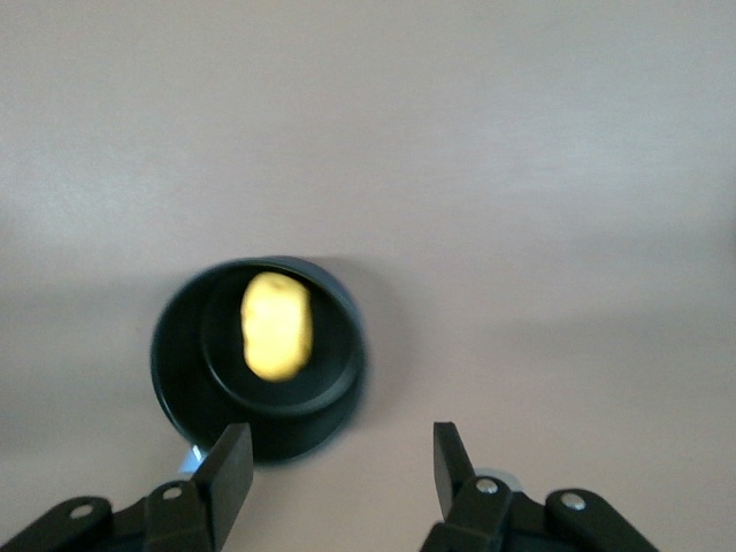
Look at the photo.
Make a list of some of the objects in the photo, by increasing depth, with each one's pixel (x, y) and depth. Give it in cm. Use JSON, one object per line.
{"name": "yellow potato", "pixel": [276, 314], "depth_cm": 38.6}
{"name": "black cup", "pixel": [202, 383], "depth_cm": 41.0}

